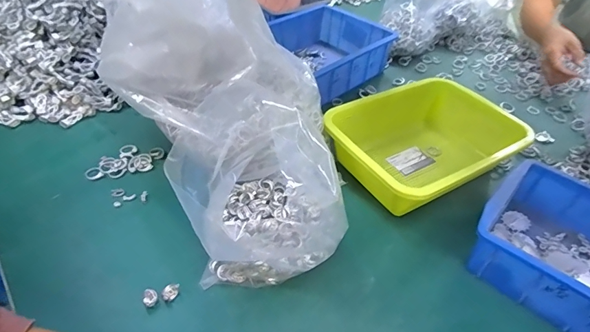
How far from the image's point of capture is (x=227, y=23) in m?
0.380

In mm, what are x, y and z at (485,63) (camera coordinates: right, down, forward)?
(416, -223, 835)

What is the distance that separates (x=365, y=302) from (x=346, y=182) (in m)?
0.181

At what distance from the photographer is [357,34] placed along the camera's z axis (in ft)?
2.655

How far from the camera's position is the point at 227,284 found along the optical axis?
1.376ft

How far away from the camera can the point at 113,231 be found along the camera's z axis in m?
0.465

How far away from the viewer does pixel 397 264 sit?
17.97 inches

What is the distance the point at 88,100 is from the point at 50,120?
6.3 cm

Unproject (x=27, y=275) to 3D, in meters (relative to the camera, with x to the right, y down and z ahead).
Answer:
(-0.286, 0.118, 0.409)

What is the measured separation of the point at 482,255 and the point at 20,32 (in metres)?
0.767

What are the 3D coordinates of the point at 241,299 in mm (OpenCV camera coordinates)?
(-58, 144, 410)

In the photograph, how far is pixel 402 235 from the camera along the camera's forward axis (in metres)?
0.490

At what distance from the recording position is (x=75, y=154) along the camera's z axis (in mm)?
554

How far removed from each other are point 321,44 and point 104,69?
52.8cm

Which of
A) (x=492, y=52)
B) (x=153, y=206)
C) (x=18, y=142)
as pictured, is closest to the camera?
(x=153, y=206)

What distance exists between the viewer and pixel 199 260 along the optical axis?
1.429 ft

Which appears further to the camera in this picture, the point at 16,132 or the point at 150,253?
the point at 16,132

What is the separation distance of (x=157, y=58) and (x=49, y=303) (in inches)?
11.05

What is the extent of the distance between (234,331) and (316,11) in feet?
2.239

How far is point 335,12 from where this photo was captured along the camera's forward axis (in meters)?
0.832

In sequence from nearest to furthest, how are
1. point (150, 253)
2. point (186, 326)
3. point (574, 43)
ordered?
point (186, 326) < point (150, 253) < point (574, 43)

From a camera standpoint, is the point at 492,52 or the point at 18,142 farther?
the point at 492,52

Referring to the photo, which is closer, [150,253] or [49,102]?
[150,253]
